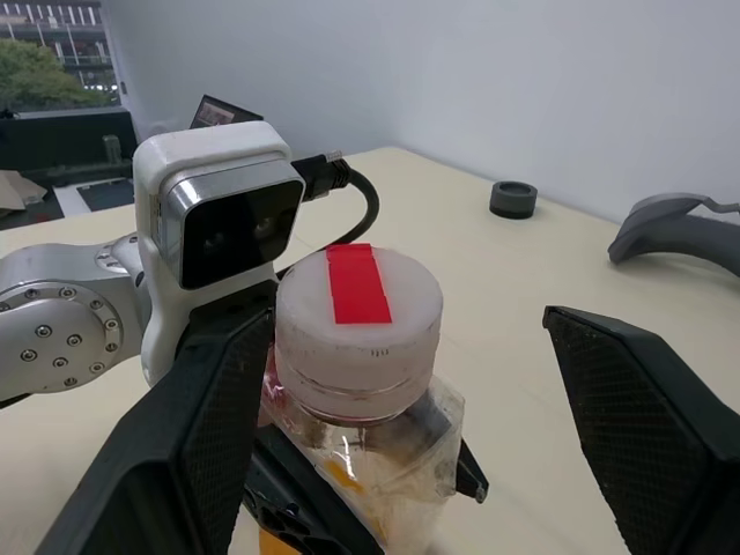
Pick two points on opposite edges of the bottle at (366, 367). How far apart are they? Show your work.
True span ≈ 7.1 cm
Endpoints: (351, 509), (380, 248)
Span in the image = sqrt((380 - 351)^2 + (509 - 248)^2) = 263 px
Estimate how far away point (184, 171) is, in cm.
12.8
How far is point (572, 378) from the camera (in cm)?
9.1
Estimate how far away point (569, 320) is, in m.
0.093
